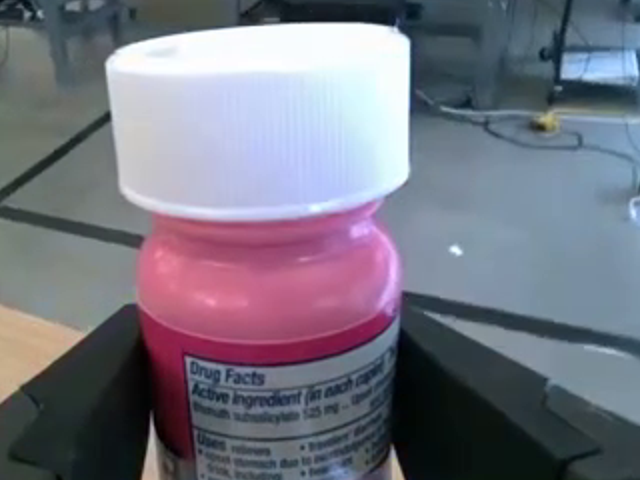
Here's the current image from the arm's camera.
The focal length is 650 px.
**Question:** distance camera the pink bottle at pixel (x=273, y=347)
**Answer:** Around 3.0 inches

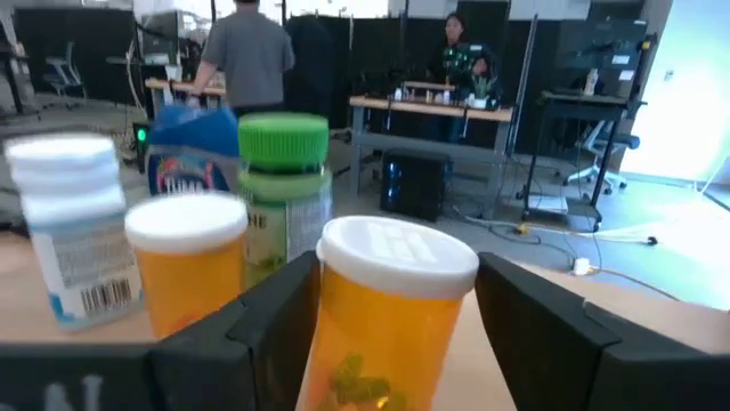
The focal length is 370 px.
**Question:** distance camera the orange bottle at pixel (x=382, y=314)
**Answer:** Around 3.6 inches

